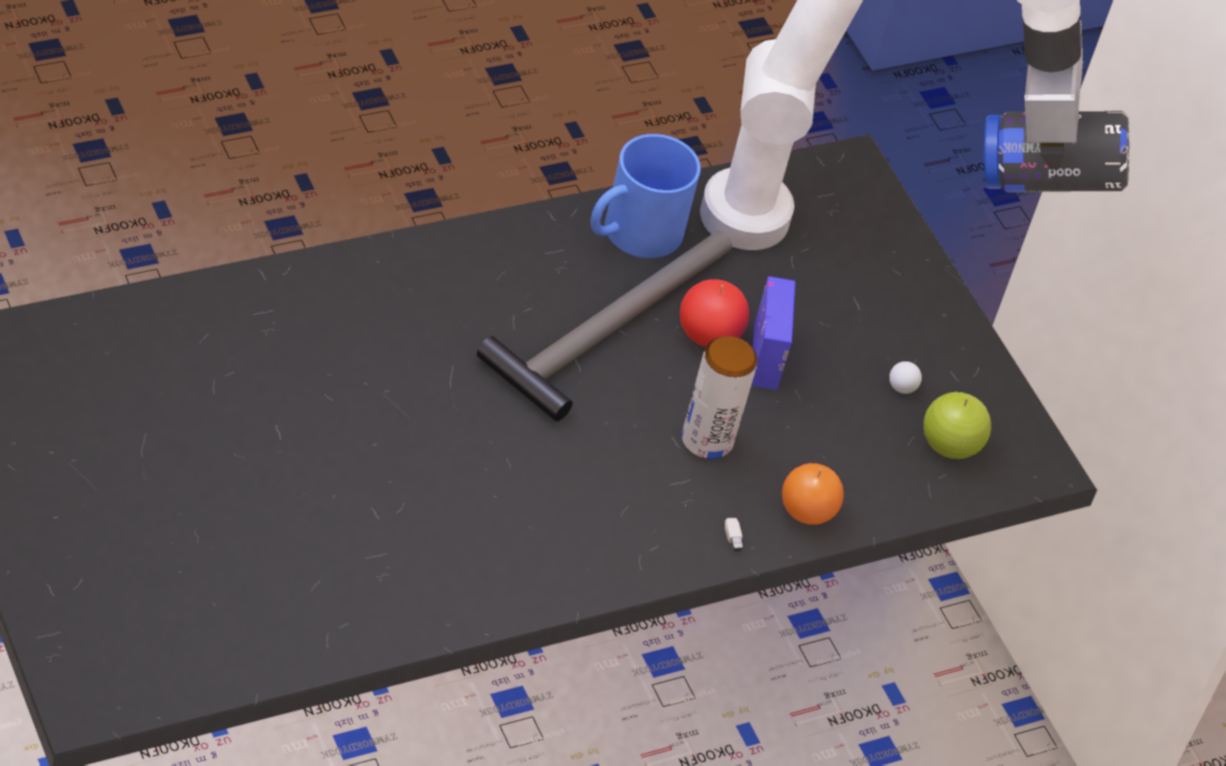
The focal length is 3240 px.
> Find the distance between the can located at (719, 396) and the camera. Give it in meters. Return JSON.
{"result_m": 3.17}
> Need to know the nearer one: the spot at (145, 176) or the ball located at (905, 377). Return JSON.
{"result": "ball located at (905, 377)"}
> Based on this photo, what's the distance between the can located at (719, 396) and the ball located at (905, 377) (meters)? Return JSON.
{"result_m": 0.25}
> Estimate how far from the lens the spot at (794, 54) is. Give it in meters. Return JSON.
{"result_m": 3.26}
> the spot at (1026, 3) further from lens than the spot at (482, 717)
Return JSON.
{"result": false}
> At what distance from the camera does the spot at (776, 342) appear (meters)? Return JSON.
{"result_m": 3.27}
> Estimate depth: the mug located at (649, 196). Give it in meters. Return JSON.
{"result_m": 3.35}
